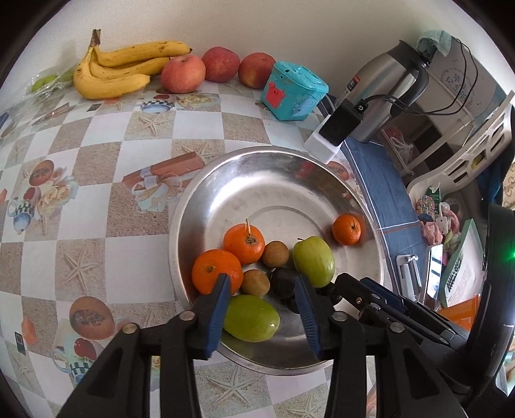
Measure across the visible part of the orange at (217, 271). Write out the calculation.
Physical size ≈ 3.8 cm
Edge pixels: (191, 271), (242, 271)
Apparent size = 242 - 191 = 51 px
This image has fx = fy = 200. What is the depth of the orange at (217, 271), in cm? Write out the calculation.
Depth = focal length · physical size / apparent size = 200 · 3.8 / 51 = 14.9 cm
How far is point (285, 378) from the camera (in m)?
0.152
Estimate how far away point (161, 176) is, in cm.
18.7
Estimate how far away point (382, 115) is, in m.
0.314
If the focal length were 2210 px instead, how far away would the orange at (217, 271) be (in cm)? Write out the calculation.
Depth = focal length · physical size / apparent size = 2210 · 3.8 / 51 = 164.7 cm
